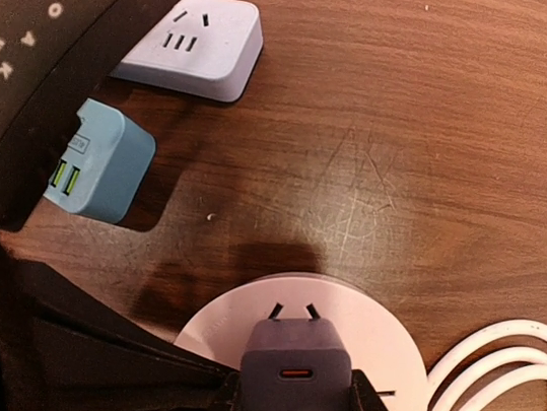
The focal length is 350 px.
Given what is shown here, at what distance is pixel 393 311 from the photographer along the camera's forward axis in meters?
0.14

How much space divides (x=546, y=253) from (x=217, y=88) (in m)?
0.18

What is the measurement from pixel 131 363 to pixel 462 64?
19.1cm

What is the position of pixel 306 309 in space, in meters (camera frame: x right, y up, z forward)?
(0.011, -0.036, 0.115)

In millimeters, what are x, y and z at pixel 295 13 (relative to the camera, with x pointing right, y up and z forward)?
(11, 103, 166)

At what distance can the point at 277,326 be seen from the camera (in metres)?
0.10

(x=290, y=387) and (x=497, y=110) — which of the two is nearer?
(x=290, y=387)

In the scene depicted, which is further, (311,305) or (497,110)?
(497,110)

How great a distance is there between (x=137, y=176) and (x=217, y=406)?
0.11 meters

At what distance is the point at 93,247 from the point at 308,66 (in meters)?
0.14

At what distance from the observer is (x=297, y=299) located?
115mm

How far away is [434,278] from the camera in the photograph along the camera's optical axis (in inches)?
5.44

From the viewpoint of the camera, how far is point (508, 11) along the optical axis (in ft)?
0.50

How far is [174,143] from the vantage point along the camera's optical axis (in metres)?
0.16

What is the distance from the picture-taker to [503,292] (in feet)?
0.43

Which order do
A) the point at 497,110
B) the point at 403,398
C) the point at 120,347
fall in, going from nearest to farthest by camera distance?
1. the point at 120,347
2. the point at 403,398
3. the point at 497,110

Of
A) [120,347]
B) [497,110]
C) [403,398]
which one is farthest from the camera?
[497,110]

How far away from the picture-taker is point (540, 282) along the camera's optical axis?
13.1 centimetres

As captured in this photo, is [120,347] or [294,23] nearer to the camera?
[120,347]

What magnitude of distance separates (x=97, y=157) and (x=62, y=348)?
90mm

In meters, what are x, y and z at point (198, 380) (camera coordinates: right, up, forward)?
(-0.022, -0.049, 0.087)

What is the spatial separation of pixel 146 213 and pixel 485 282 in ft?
0.53

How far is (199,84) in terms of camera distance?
14.3 cm
